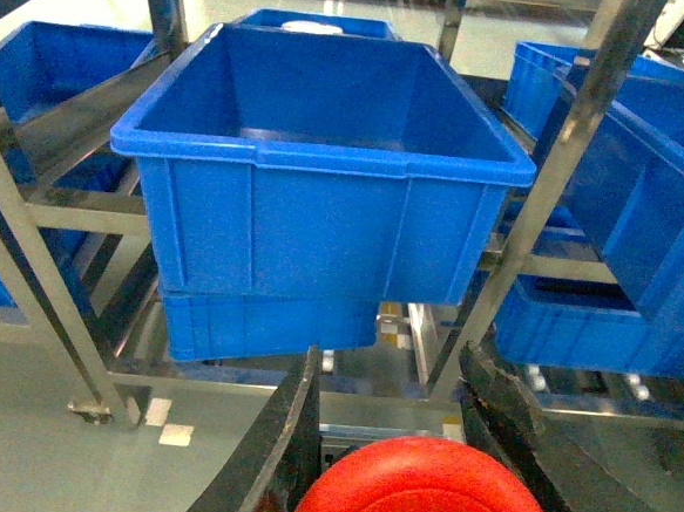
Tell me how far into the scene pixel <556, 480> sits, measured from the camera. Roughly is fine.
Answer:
6 cm
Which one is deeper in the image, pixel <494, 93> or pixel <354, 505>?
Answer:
pixel <494, 93>
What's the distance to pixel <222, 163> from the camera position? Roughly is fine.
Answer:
38 cm
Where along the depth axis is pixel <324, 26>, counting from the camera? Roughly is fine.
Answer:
110 cm
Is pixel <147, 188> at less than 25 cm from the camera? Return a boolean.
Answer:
false
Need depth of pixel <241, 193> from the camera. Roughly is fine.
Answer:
40 cm
